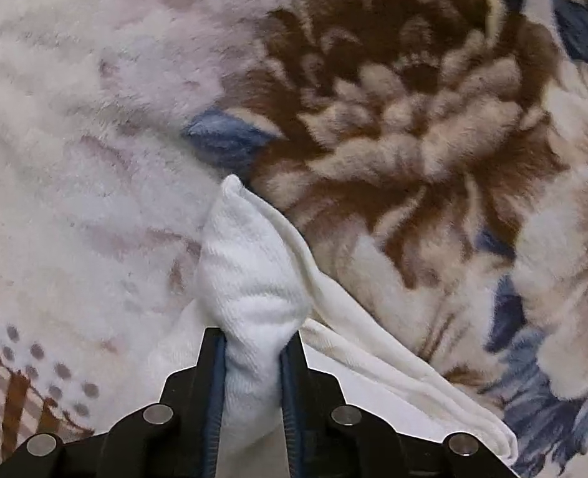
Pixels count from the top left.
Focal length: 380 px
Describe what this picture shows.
A dark two-fingered gripper pinches up a fold of white cloth lying on a fuzzy fabric with brown, cream and blue flowers.
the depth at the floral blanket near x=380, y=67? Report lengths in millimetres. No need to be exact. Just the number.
163
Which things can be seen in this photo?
A white cloth, a floral-patterned fabric and two dark gripper fingers are in view.
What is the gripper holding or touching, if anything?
A fold of white cloth
